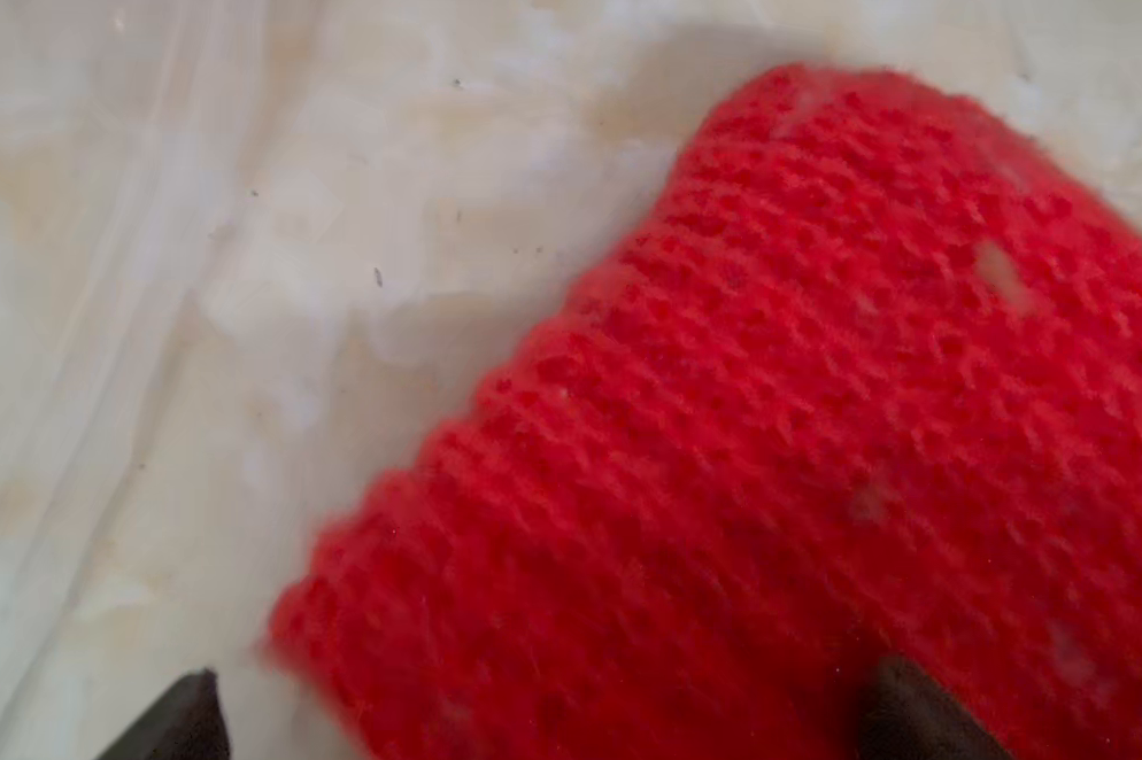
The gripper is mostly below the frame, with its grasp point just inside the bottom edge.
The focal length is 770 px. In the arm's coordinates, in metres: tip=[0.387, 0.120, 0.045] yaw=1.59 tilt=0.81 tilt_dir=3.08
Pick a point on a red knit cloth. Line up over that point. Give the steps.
Red knit cloth: pixel (886, 410)
Where the gripper would land: (538, 737)
Offset right in the picture ≈ 0.042 m
Offset up in the picture ≈ 0.036 m
Picture right, in the arm's axes = (cos(yaw), sin(yaw)) = (cos(1.59), sin(1.59)) = (-0.019, 1.000)
Picture up, in the arm's axes = (-sin(yaw), cos(yaw)) = (-1.000, -0.019)
Move = offset right × picture right + offset up × picture up = 0.042 × (-0.019, 1.000) + 0.036 × (-1.000, -0.019) = (-0.037, 0.041) m
Target = tip + move = (0.387, 0.120) + (-0.037, 0.041) = (0.350, 0.161) m
Distance to move = √((-0.037)² + 0.041²) = 0.055 m
Already lined up (within 0.02 m)? 0.055 ≥ 0.02, so no
